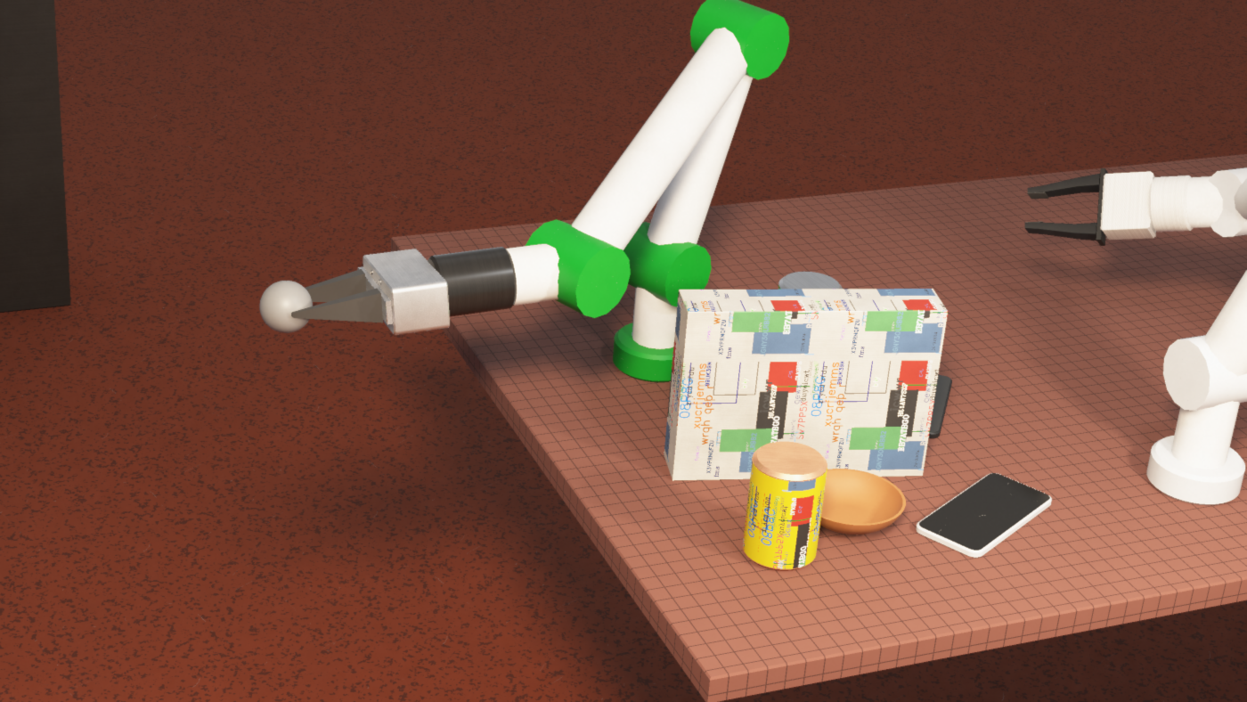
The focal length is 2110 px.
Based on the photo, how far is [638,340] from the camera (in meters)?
2.431

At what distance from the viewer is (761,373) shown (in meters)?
2.183

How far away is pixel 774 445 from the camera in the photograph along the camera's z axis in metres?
2.084

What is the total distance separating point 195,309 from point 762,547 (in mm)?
2380

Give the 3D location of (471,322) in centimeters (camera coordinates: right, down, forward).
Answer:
(-18.2, -3.4, 253.0)

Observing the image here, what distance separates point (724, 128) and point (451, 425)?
1.623 m

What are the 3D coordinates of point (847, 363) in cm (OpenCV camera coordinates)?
(23.3, 1.3, 219.4)

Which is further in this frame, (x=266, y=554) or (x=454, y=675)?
(x=266, y=554)

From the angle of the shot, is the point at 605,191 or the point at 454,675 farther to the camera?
the point at 454,675

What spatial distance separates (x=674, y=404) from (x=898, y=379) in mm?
236

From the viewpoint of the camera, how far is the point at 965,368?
2512 millimetres

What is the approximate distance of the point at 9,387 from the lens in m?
3.882

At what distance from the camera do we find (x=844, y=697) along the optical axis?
3197 millimetres

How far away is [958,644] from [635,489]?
1.268 ft

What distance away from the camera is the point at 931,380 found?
7.281 ft

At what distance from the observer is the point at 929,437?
2348 millimetres

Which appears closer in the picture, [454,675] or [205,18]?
[454,675]
